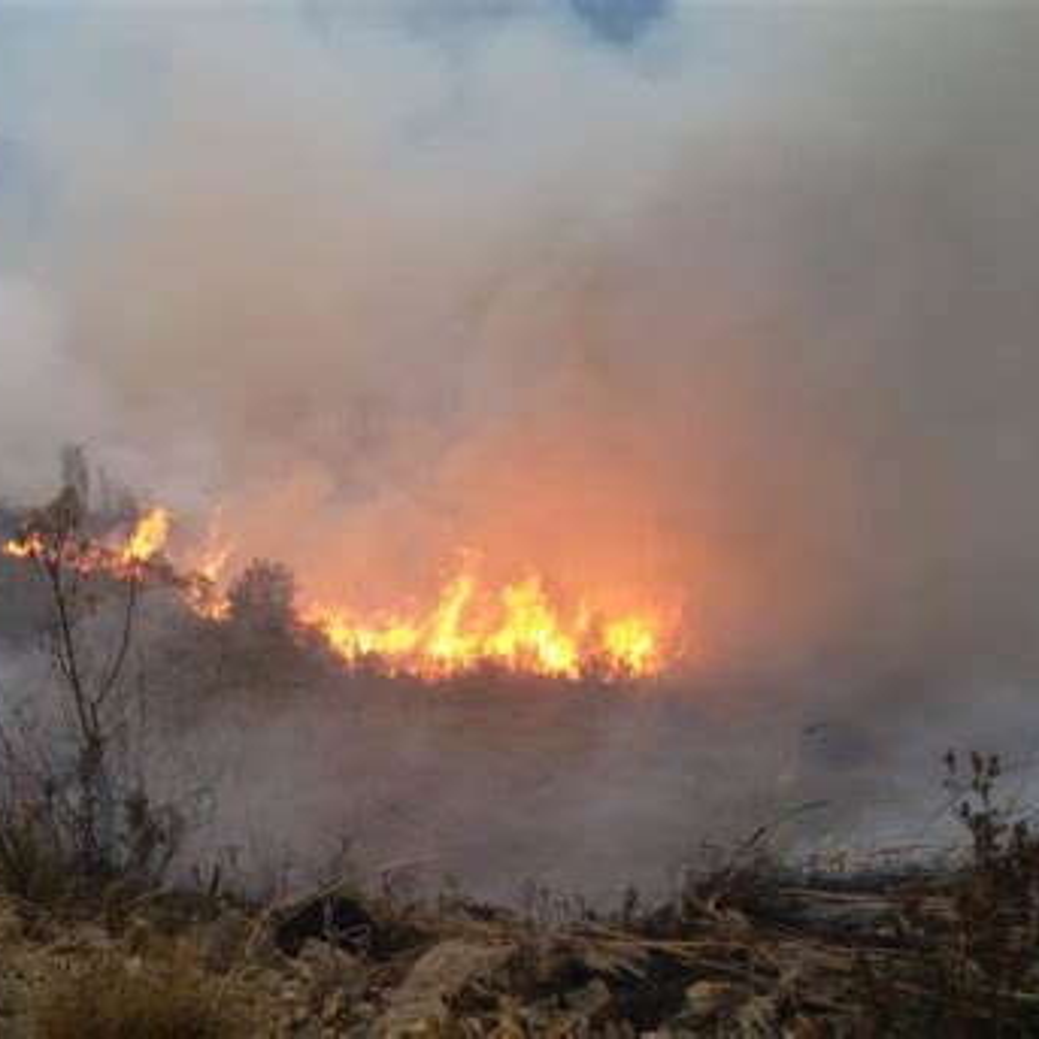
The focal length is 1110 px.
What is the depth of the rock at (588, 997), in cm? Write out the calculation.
Edge pixels: (569, 1010), (609, 988)
Physical size ≈ 16.0 cm
Apparent size = sqrt((609 - 569)^2 + (1010 - 988)^2) = 46 px
Depth = focal length * physical size / apparent size = 1110 * 16.0 / 46 = 386.1 cm
